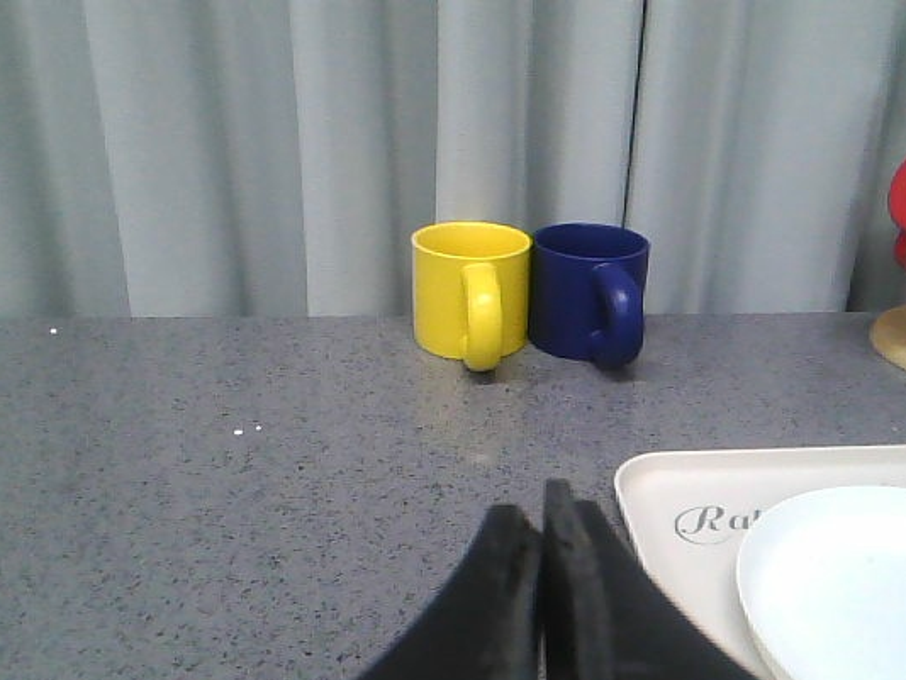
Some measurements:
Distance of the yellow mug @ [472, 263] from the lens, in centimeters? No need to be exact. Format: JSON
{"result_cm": 58}

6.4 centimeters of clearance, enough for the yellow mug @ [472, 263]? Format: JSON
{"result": false}

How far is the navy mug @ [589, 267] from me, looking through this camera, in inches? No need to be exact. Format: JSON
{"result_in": 23}

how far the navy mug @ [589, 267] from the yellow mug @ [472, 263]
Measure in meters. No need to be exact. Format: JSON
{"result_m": 0.08}

